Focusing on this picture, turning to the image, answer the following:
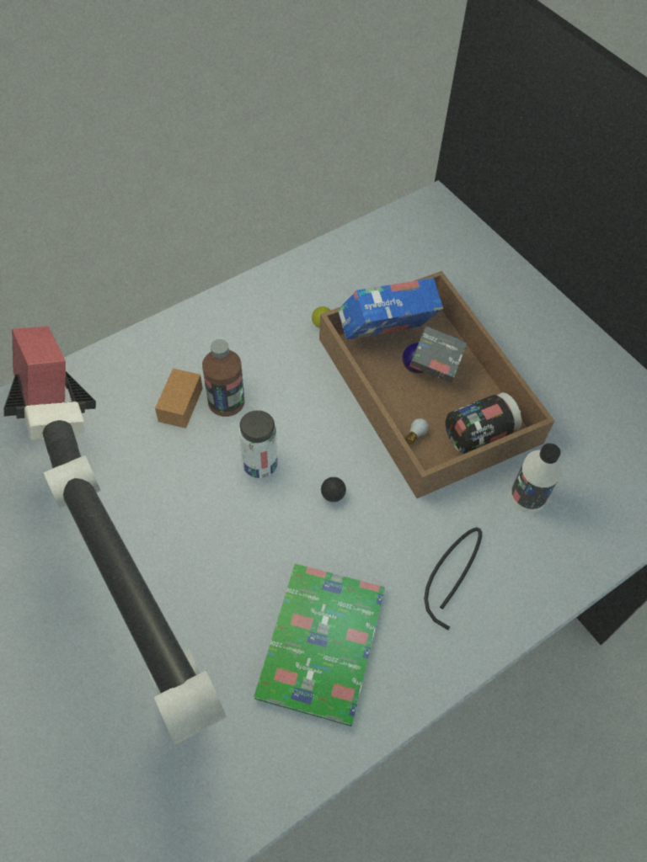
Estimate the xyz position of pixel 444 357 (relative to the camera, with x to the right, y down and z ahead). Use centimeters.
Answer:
(21.5, -13.1, 145.7)

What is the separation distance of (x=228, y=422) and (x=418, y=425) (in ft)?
1.104

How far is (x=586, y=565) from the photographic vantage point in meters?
1.333

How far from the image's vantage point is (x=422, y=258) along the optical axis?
5.551ft

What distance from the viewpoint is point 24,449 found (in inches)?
55.87

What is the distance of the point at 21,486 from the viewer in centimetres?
138.0

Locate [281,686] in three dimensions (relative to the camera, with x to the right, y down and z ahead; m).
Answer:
(-0.061, 0.375, 1.199)

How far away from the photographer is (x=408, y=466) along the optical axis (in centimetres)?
137.1

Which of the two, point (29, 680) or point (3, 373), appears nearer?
point (29, 680)

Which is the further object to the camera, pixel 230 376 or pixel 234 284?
pixel 234 284

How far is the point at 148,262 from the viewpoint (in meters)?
2.912

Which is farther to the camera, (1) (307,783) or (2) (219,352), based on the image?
(2) (219,352)

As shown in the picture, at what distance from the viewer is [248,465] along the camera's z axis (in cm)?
137.2

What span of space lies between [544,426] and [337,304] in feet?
1.578

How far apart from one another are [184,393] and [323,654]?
51.5 cm

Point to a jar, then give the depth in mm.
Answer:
(258,444), 1308 mm

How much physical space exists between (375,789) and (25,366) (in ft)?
4.424

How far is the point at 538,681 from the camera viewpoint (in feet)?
7.064
